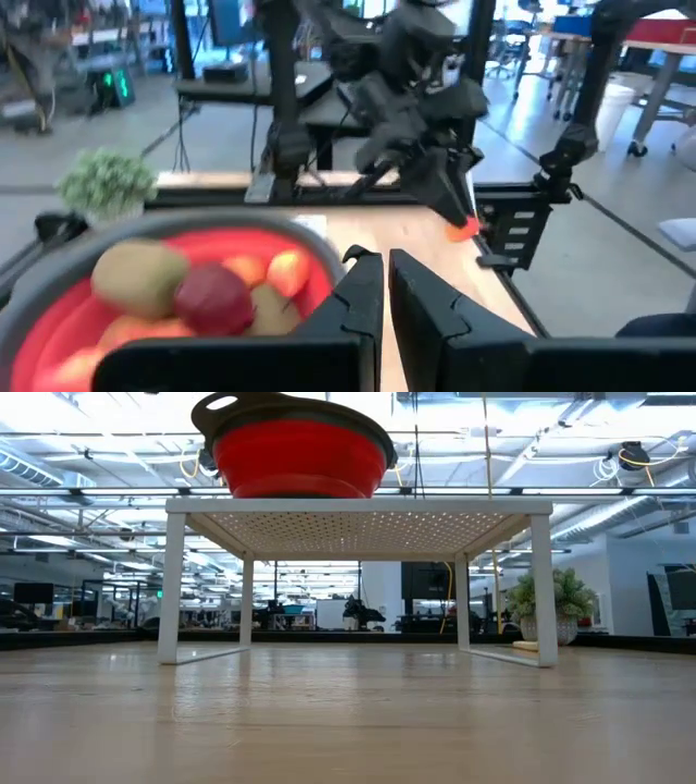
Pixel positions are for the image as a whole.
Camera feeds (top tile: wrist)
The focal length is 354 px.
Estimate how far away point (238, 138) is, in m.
3.57
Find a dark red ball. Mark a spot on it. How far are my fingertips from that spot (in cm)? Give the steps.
Where the fingertips would meet: pixel (383, 261), depth ~ 11.0 cm
Dark red ball: pixel (213, 300), depth ~ 21.1 cm
Forward = object depth - fingertip depth = 21.1 - 11.0 = 10.1 cm
Right of the fingertips ~ -9.3 cm
Down from the fingertips ~ 4.1 cm
Straight-line distance = sqrt(forward**2 + right**2 + down**2) = sqrt(10.1**2 + (-9.3)**2 + 4.1**2) = 14.3 cm
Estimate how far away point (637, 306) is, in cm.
176.1
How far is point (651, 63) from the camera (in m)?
4.14
